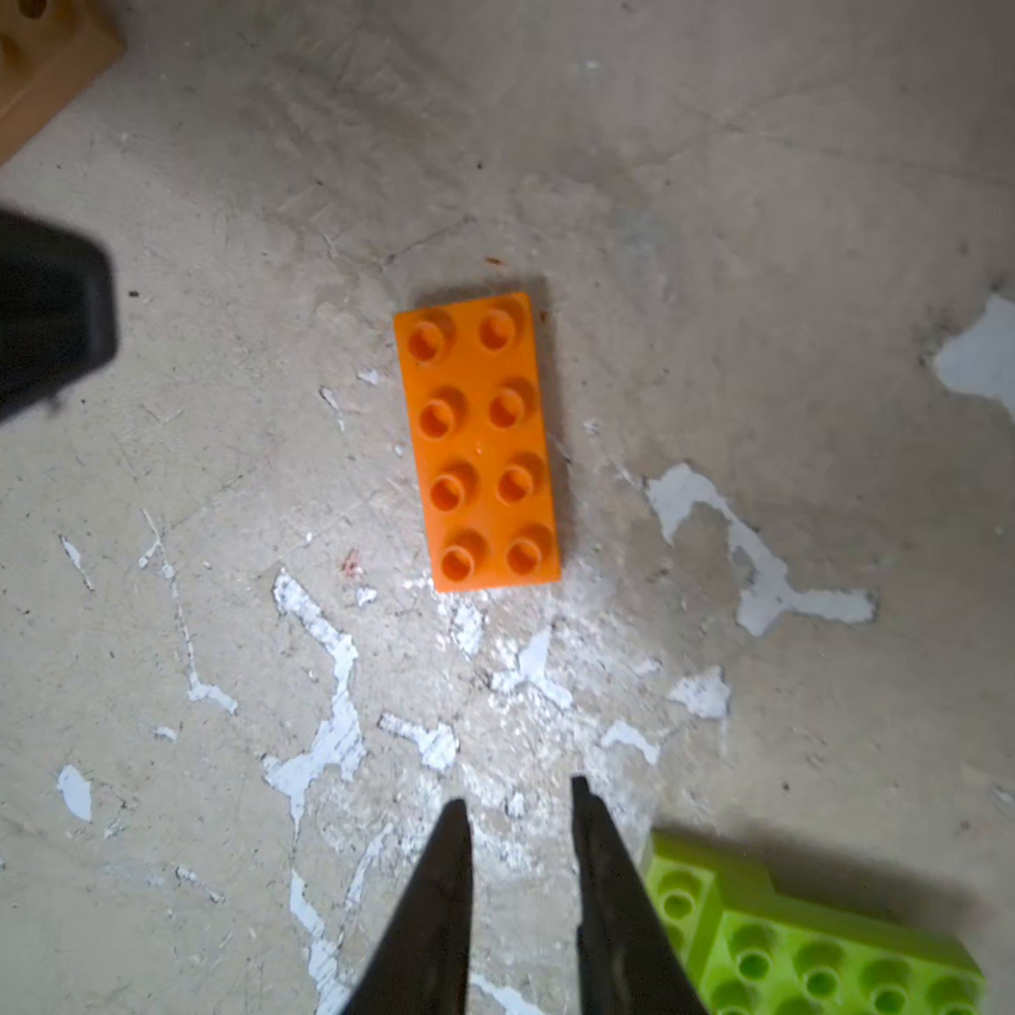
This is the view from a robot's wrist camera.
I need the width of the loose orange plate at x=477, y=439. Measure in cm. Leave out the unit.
3.2

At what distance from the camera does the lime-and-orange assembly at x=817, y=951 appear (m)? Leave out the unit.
0.137

